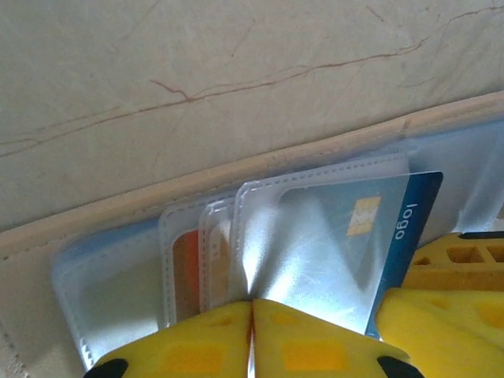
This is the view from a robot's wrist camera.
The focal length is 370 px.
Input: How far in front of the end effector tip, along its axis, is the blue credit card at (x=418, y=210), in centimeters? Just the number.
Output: 2.4
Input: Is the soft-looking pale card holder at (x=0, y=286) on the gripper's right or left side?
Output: left
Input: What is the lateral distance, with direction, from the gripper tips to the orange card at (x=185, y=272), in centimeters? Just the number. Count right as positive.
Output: -1.4
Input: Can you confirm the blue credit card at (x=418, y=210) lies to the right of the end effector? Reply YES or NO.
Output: YES
